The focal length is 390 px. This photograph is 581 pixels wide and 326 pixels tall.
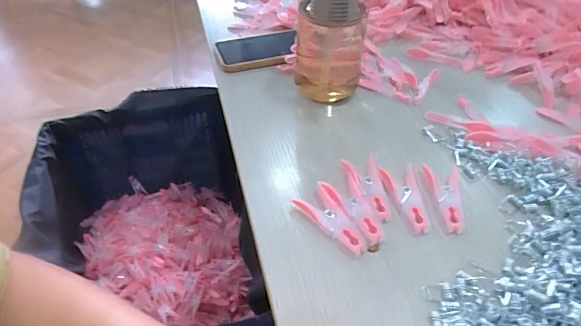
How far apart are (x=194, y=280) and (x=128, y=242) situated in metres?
0.200

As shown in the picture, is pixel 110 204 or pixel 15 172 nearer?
pixel 110 204

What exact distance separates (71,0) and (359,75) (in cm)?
244.3

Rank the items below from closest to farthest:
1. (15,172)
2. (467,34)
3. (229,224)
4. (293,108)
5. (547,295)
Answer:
(547,295) → (293,108) → (467,34) → (229,224) → (15,172)

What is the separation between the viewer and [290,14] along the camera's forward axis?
64.1cm

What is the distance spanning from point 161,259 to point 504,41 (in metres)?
0.784

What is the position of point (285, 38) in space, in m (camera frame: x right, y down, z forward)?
(-0.007, -0.186, 0.588)

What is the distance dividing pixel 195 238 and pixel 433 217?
2.234 ft

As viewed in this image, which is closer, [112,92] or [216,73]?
[216,73]

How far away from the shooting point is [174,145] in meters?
1.143

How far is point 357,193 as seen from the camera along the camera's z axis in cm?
37.7

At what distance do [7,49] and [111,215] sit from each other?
5.043 ft

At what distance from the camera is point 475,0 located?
0.604 m

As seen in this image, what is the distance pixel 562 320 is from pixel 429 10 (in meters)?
0.501

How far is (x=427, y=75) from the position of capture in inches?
20.60

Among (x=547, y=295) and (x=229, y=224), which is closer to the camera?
(x=547, y=295)

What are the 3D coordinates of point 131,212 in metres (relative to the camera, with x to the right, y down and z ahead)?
(-0.421, 0.131, 1.049)

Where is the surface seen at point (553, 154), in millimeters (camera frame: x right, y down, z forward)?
(275, -9, 413)

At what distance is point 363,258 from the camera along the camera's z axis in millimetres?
335

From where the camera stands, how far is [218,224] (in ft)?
3.365

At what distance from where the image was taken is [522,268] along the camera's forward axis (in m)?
0.321

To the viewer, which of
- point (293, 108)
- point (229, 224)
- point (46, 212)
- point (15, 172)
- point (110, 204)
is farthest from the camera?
point (15, 172)

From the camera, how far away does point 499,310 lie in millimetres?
294
